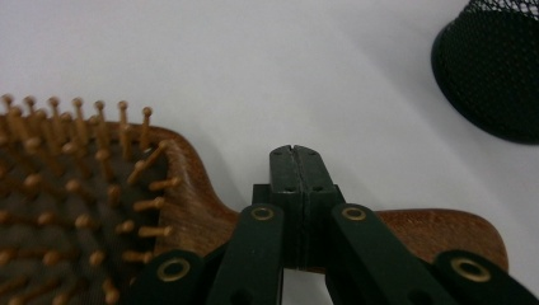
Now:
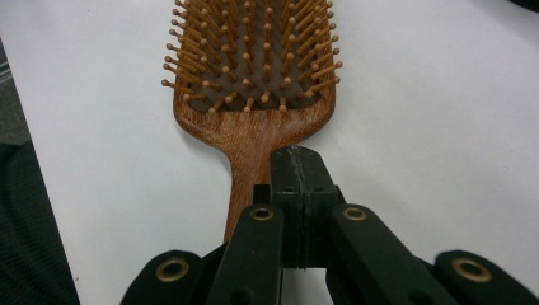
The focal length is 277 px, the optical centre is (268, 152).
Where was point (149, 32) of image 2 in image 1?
out of view
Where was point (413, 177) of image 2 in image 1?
out of view
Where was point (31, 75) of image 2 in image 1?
out of view
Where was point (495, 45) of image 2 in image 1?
[442, 177]
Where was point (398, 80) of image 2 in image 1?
hidden
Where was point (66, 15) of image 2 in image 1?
out of view
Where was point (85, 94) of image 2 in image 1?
out of view
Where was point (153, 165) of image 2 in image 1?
out of view
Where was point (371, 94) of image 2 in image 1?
hidden
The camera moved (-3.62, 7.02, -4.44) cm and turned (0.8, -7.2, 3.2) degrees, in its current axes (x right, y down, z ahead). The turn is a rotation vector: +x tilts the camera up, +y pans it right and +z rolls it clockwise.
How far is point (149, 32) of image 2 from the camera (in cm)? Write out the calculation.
Match in image 1: out of view, so can't triangulate
Depth ≈ 18.0 cm
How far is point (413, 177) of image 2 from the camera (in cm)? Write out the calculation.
Match in image 1: out of view, so can't triangulate
Depth ≈ 13.2 cm
